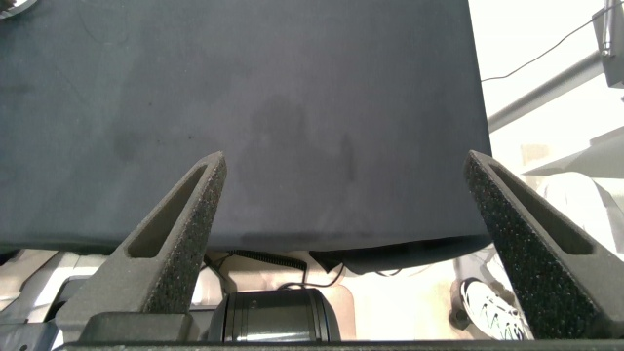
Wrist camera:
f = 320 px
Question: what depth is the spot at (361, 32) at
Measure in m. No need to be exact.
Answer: 0.40

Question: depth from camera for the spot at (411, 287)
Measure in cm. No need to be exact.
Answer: 109

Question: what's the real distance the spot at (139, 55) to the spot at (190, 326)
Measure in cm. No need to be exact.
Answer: 38

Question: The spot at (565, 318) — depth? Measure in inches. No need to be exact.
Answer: 3

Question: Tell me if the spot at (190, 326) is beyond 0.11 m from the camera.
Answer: Nope

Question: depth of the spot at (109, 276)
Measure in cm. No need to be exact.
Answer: 7

